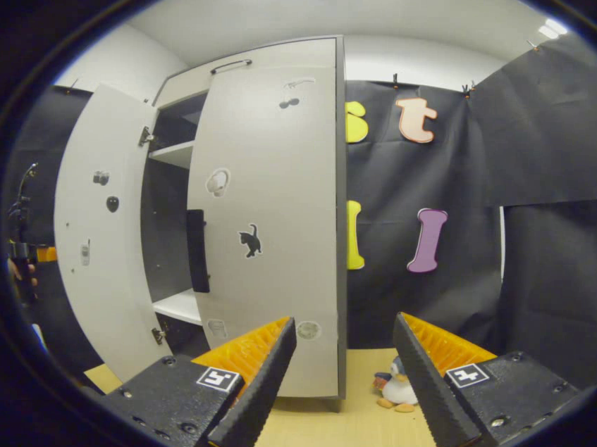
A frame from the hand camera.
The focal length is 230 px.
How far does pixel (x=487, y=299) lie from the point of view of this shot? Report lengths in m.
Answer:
0.659 metres
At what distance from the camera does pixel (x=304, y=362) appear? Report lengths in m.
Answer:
0.359 metres
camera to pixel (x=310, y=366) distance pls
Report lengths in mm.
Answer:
357 millimetres
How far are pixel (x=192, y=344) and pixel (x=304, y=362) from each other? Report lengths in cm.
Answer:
39.0 centimetres
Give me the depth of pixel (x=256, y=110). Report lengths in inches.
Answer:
14.3 inches
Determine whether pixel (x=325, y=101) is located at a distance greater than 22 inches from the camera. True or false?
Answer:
False
